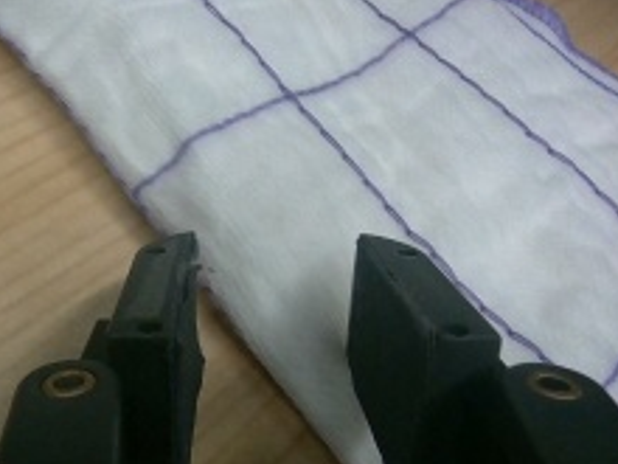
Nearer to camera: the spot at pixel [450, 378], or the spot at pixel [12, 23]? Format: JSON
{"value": "spot at pixel [450, 378]"}
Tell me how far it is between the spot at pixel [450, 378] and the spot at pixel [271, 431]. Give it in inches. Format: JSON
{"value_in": 1.6}
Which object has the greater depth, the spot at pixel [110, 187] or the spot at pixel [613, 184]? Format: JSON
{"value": "spot at pixel [613, 184]"}
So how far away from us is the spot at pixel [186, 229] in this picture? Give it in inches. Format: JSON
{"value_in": 4.6}
